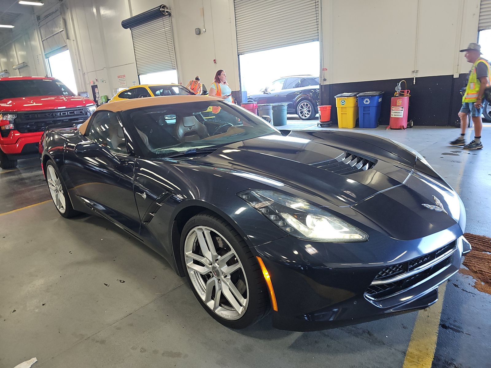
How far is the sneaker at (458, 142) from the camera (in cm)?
574.4
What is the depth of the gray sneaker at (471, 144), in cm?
548.3
